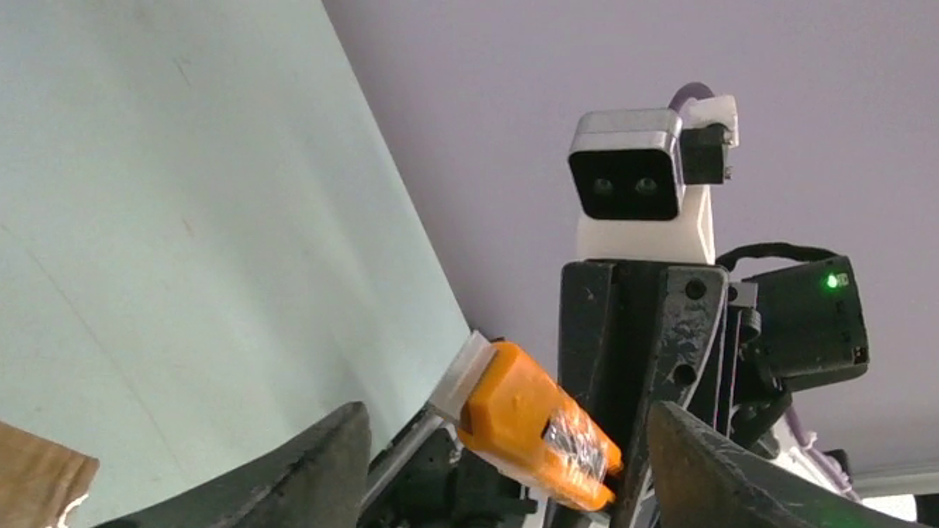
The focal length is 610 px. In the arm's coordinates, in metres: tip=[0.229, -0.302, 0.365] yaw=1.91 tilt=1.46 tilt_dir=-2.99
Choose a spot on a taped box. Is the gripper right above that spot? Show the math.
Taped box: pixel (2, 479)
Where the gripper would land: (508, 411)
Gap right in the image ~ -0.036 m
Gap up in the image ~ -0.001 m
Image right, in the arm's axes = (cos(yaw), sin(yaw)) = (cos(1.91), sin(1.91)) = (-0.333, 0.943)
Image up, in the arm's axes = (-sin(yaw), cos(yaw)) = (-0.943, -0.333)
Move = gap right * image right + gap up * image up = -0.036 * (-0.333, 0.943) + (-0.001) * (-0.943, -0.333) = (0.013, -0.034) m
New position = tip + move = (0.229, -0.302) + (0.013, -0.034) = (0.242, -0.336) m
Length of the move = sqrt(0.013**2 + (-0.034)**2) = 0.036 m
Lined up (within 0.02 m)? 0.036 >= 0.02, so no
